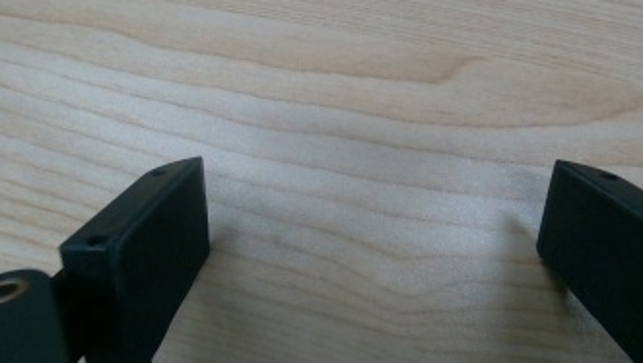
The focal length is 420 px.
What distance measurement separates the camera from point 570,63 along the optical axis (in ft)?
0.451

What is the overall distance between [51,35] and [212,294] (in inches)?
4.32

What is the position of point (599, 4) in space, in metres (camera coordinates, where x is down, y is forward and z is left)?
(-0.063, 0.146, -0.100)

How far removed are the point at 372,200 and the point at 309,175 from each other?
0.020 meters

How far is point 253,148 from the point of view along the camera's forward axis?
0.131 metres

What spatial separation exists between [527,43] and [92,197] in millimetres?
149

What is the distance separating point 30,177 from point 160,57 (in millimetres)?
55

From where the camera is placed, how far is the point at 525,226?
119 mm

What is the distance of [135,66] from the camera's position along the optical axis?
0.143m

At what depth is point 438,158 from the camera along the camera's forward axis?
12.8 cm

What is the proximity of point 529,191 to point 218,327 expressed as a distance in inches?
3.76

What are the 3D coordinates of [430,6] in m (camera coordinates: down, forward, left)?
(-0.063, 0.148, -0.039)

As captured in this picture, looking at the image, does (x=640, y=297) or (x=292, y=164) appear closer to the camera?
(x=640, y=297)

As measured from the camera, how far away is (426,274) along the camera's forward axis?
116 millimetres

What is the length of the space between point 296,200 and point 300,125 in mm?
25

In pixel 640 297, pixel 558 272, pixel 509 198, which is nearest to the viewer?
pixel 640 297

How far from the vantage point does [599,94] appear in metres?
0.133

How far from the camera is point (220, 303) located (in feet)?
0.380

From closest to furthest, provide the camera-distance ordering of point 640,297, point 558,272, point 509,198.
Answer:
point 640,297
point 558,272
point 509,198

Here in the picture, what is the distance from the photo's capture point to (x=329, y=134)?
131 mm

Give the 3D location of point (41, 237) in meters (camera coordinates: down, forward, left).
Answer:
(0.016, 0.124, 0.081)

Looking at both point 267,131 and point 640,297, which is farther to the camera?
point 267,131

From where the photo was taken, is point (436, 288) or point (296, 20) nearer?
point (436, 288)
